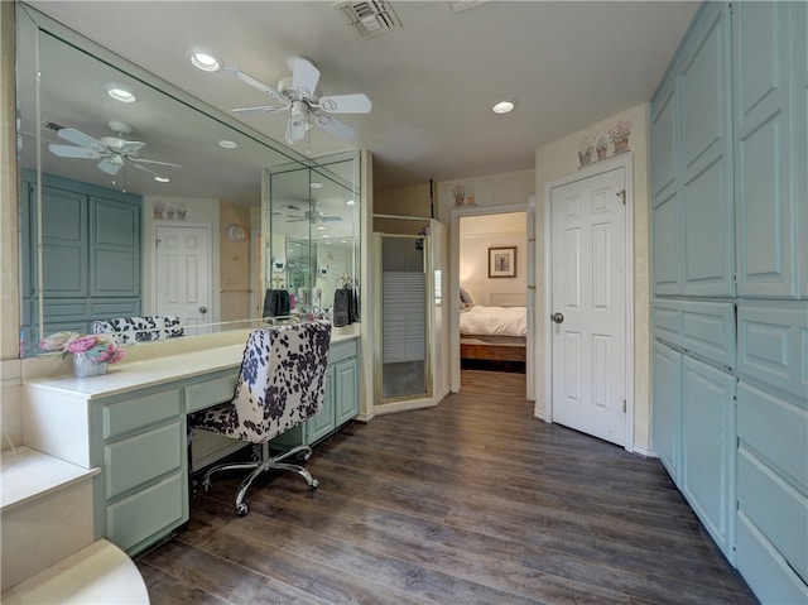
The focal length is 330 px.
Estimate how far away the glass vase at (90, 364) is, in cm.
148.3
